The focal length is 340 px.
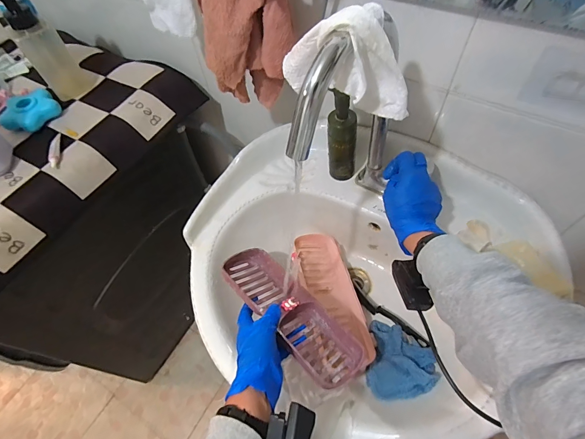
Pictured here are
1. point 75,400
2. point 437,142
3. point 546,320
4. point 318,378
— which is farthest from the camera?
point 75,400

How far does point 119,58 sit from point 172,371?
0.977 m

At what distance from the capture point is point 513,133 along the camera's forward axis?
0.466 metres

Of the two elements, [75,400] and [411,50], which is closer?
[411,50]

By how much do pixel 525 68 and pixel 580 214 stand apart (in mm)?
255

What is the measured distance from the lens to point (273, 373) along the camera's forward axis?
0.398 m

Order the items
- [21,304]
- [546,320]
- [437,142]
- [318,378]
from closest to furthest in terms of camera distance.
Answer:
[546,320] → [318,378] → [437,142] → [21,304]

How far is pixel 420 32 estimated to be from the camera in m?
0.431

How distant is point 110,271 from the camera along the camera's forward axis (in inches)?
30.20

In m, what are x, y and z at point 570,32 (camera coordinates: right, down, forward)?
(0.287, -0.193, 0.339)

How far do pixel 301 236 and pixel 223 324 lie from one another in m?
0.231

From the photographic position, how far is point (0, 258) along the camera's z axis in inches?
20.86

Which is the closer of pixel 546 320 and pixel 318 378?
pixel 546 320

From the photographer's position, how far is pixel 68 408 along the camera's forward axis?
3.787 ft

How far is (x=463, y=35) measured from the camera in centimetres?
40.7

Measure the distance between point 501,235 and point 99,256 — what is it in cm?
76.2

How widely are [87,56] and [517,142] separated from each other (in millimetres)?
871

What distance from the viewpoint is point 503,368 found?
0.273m

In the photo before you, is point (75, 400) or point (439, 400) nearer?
point (439, 400)

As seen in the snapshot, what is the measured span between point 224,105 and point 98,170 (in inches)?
12.66

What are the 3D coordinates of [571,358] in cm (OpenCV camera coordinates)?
(20.3, 10.1, 24.5)

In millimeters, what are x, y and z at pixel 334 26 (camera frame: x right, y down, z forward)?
(37, -170, 290)

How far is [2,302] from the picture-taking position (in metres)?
0.564
